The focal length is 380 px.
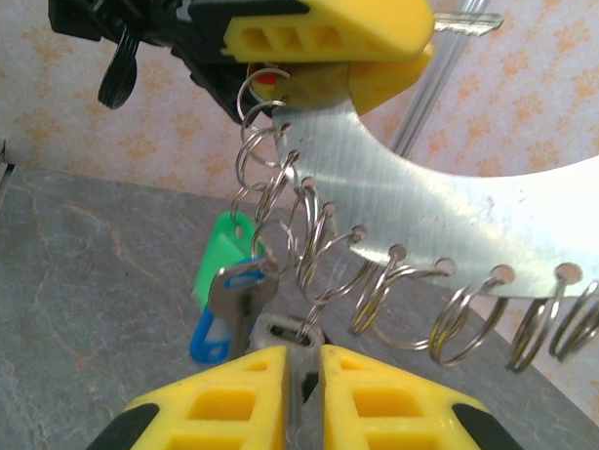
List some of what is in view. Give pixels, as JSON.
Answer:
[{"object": "blue tag", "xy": [212, 335]}, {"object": "small split ring", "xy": [379, 297]}, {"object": "small silver key", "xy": [287, 333]}, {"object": "green tag", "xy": [221, 258]}, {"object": "keyring", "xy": [448, 324]}]

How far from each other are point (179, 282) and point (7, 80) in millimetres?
394

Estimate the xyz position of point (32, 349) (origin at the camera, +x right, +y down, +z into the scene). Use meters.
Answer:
(-0.214, 0.100, 0.307)

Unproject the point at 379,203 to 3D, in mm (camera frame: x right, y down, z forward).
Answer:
(20, -5, 97)

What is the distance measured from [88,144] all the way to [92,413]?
0.478m

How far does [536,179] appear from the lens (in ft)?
0.265

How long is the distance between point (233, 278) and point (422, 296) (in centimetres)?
58.6

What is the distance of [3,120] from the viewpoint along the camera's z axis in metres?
0.561

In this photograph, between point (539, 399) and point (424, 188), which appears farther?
point (539, 399)

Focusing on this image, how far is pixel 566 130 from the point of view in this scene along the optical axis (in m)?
0.605

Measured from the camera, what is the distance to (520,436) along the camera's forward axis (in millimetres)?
434

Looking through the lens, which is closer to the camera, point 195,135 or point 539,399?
point 539,399

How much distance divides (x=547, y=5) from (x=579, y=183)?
0.786 metres

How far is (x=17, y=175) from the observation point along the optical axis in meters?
0.510

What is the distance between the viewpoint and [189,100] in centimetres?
65.0

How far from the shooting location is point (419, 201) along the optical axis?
0.092 m

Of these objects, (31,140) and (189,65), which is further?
(31,140)

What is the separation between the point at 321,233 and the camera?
0.103 metres
